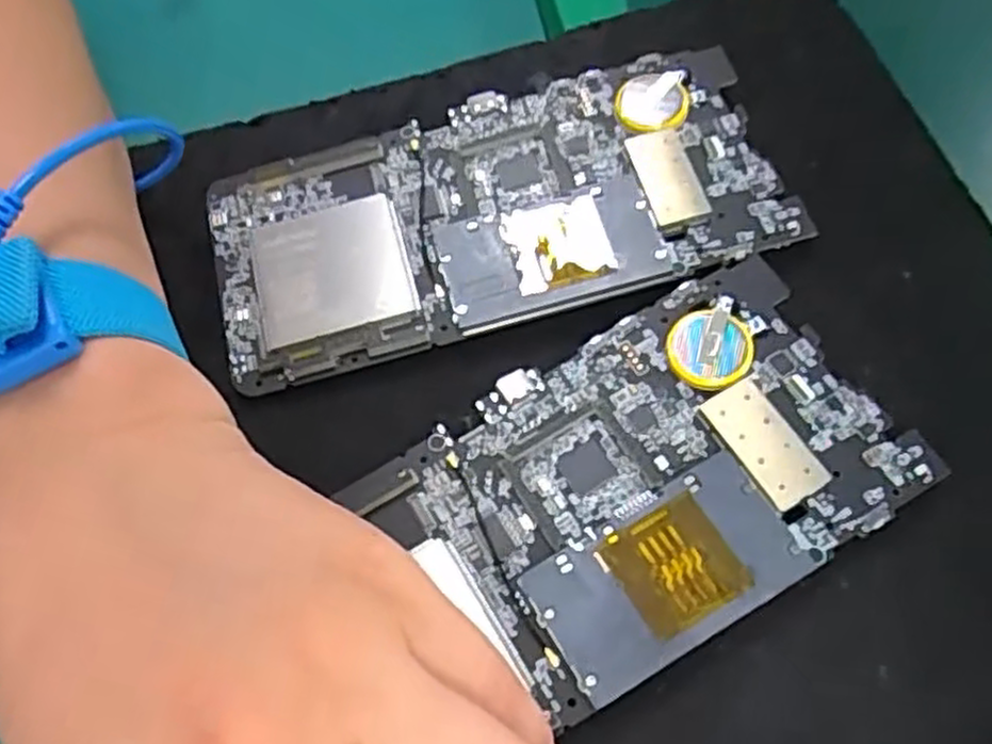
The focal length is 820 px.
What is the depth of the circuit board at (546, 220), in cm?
22.8
